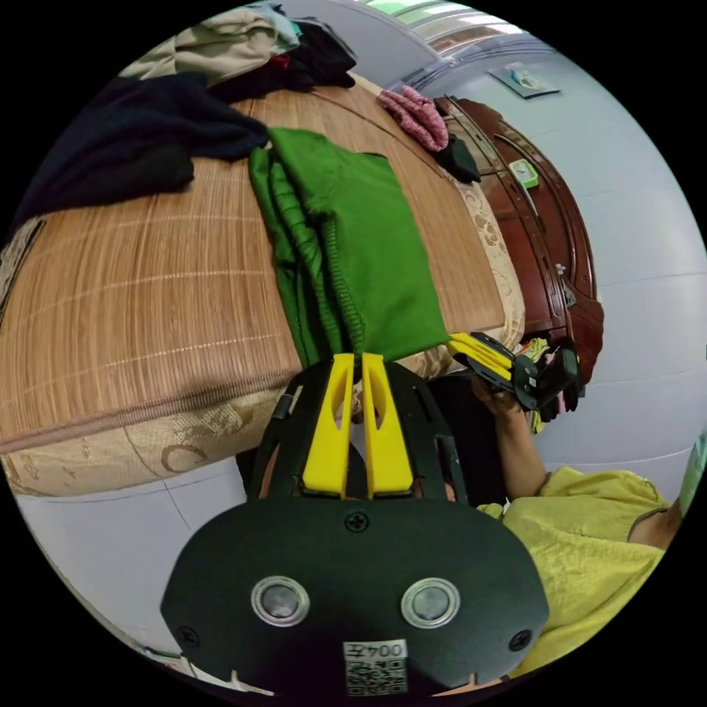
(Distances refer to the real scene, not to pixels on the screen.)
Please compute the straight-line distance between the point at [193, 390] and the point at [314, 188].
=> 29.7 cm
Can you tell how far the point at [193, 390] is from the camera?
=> 18.1 cm
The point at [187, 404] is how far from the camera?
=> 17.5 cm
